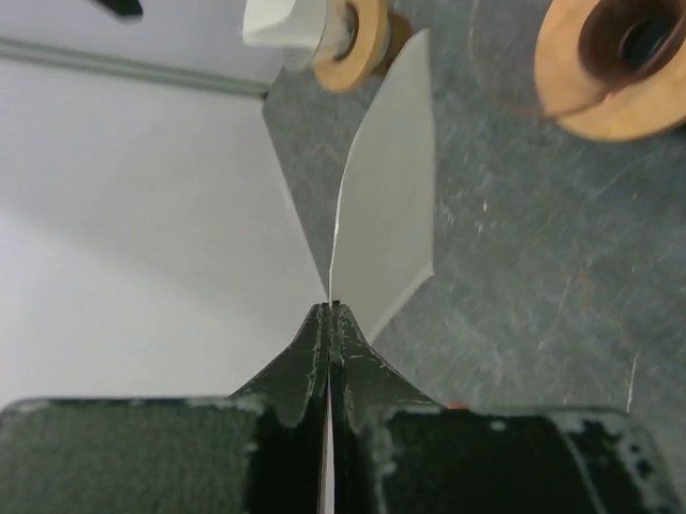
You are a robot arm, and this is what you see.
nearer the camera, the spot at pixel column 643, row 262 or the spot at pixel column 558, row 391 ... The spot at pixel column 643, row 262
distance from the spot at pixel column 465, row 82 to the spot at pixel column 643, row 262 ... 28 cm
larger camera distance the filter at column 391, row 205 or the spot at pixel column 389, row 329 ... The spot at pixel column 389, row 329
